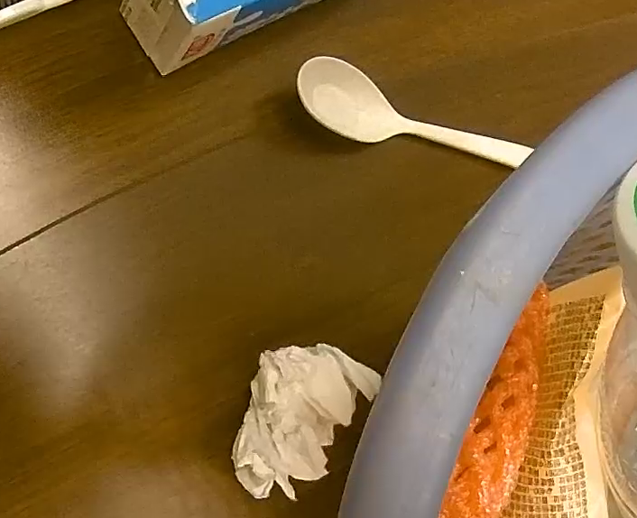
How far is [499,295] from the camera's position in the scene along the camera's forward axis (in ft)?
0.260

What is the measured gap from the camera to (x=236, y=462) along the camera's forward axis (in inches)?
8.70

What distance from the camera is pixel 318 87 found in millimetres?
257

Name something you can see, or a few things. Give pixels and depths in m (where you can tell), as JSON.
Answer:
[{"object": "lavender mesh basket", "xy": [417, 355]}, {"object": "white plastic spoon", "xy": [381, 115], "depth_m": 0.272}, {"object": "crumpled tissue", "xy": [300, 418], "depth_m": 0.227}]

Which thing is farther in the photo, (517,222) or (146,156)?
(146,156)

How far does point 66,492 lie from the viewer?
7.78 inches

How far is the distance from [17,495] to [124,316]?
0.225 feet

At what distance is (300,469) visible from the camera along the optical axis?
225 millimetres

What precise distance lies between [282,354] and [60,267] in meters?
0.082

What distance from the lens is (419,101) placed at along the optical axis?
28.7 cm

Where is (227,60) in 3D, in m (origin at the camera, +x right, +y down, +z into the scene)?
(-0.035, -0.077, 0.248)

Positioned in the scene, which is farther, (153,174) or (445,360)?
(153,174)

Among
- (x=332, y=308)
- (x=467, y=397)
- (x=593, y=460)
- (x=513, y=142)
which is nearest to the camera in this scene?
(x=467, y=397)

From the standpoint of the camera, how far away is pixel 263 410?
0.740 ft

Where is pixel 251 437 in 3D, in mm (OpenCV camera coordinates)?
(-24, 60, 223)

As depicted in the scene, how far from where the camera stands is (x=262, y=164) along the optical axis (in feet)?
0.813

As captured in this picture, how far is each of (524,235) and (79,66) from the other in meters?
0.191

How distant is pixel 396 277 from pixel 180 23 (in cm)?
13.0
